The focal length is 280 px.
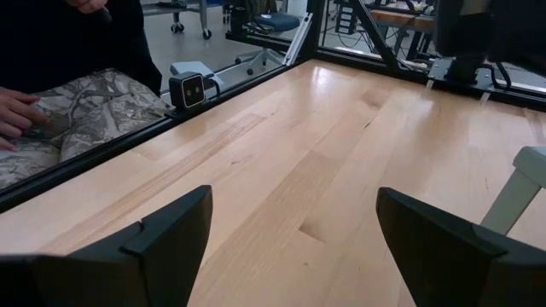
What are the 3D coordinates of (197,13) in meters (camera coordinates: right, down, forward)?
(-1.005, -1.890, 3.729)

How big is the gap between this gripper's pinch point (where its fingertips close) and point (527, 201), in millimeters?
112

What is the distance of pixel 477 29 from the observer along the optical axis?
154mm

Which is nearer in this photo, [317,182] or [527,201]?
[527,201]

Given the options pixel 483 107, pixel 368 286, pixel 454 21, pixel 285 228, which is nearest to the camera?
pixel 454 21

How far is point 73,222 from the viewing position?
245 mm

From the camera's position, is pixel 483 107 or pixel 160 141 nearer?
pixel 160 141

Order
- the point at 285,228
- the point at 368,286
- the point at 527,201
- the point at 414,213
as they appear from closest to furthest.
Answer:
the point at 414,213, the point at 527,201, the point at 368,286, the point at 285,228

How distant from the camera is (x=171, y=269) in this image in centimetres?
7.4

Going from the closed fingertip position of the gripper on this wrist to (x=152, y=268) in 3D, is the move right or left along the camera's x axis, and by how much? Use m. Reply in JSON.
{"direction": "left", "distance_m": 0.038}

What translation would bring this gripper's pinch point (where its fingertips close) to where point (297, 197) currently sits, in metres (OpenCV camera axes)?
(0.016, 0.028, 0.183)

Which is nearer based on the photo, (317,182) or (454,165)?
(317,182)

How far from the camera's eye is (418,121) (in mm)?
464

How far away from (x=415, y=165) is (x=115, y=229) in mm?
345

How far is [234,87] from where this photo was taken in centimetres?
52.9

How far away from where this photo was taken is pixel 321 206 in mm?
282

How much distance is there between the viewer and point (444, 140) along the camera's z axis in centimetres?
41.7

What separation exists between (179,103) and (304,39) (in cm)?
43.6

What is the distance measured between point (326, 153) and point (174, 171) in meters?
0.19

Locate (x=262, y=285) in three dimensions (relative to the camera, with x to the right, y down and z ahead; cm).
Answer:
(-0.7, 10.0, 20.9)

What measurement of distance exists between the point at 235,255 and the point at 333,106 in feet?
1.12

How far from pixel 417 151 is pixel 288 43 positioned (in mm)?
509

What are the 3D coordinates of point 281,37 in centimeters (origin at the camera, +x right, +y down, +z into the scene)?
(2.9, -33.8, 80.7)

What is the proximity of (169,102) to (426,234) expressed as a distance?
495 millimetres

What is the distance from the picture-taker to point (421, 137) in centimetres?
41.8

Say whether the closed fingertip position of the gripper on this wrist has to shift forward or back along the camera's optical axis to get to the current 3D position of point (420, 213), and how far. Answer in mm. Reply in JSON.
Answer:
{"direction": "back", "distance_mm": 28}

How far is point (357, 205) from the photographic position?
288mm
